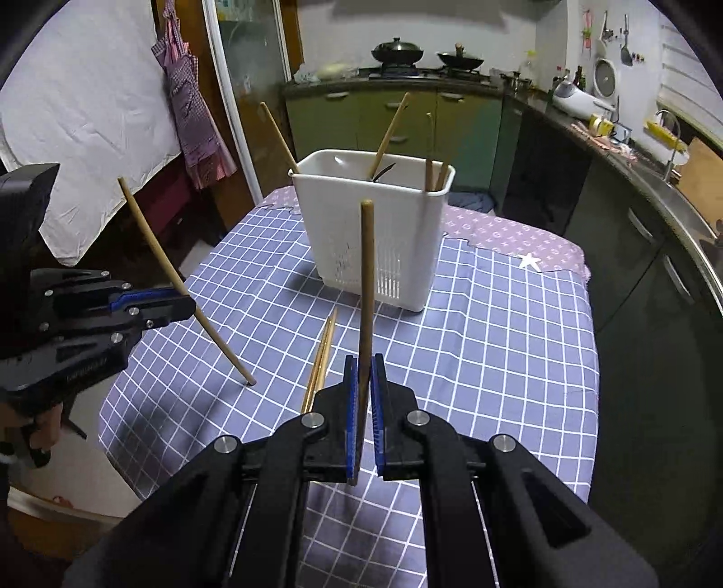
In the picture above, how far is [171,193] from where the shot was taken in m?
1.084

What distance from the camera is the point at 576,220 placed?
727mm

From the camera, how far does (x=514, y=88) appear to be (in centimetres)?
115.4

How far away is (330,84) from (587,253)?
4.867ft

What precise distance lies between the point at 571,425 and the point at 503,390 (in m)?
0.095

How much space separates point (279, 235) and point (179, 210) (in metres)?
1.155

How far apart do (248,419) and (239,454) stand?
217 mm

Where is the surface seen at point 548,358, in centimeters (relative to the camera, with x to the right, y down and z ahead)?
(21.5, 6.7, 25.9)

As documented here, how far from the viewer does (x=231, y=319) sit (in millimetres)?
332

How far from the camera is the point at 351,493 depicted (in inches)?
7.88

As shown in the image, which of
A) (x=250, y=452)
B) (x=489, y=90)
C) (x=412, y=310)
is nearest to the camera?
(x=250, y=452)

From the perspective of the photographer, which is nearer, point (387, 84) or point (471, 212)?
point (471, 212)

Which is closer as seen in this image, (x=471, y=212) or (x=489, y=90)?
(x=471, y=212)

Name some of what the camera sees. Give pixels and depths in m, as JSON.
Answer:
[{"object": "blue checked cloth", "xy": [496, 344], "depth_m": 0.279}, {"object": "apron", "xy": [190, 103], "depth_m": 0.768}]

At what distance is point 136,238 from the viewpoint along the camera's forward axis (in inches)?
40.59

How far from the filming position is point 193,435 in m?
0.235

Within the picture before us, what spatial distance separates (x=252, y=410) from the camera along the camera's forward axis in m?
0.255

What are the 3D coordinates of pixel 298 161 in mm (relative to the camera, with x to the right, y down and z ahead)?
(-397, -893, 1635)
